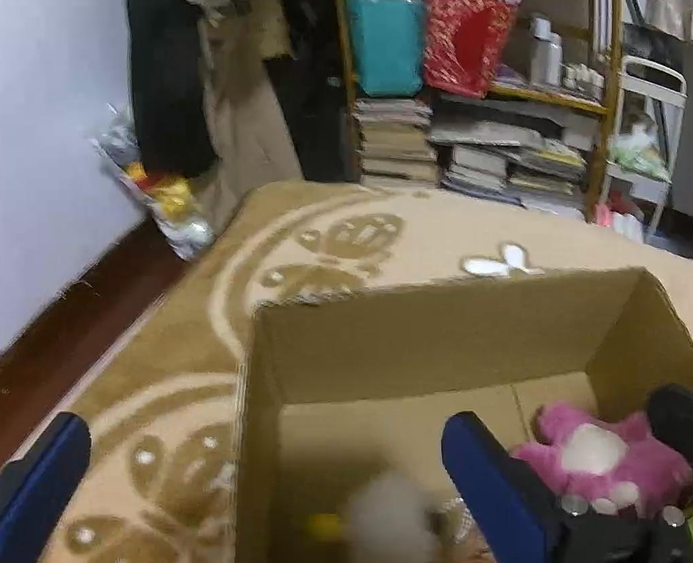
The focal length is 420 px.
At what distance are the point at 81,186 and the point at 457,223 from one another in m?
0.96

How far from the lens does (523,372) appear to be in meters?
0.28

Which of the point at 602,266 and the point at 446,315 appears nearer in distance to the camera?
the point at 446,315

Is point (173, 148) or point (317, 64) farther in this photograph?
point (317, 64)

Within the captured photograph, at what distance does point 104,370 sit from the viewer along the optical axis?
328mm

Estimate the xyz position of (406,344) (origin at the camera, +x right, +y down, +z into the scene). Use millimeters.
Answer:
(35, 36, 236)

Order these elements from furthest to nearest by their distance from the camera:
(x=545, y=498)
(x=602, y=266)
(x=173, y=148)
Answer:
(x=173, y=148)
(x=602, y=266)
(x=545, y=498)

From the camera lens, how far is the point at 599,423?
21.7 centimetres

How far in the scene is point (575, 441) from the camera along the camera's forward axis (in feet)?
0.69

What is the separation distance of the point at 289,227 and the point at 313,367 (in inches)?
10.93

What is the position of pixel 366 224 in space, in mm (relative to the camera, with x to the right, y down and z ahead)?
(24, -66, 482)

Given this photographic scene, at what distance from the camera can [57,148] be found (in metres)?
0.82

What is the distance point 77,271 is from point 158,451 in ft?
3.14

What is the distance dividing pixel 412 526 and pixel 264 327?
150mm

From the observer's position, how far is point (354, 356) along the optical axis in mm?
239

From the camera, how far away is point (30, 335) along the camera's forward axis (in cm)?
84.8

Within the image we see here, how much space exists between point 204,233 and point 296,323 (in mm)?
986

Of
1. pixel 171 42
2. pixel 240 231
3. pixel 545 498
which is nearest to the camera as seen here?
pixel 545 498

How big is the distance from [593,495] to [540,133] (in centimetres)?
105.9

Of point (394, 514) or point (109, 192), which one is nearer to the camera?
point (394, 514)

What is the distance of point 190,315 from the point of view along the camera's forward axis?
38.4 centimetres

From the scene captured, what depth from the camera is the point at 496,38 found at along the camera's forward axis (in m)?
0.77

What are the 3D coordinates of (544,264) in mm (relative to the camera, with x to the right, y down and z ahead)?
(209, -19, 402)
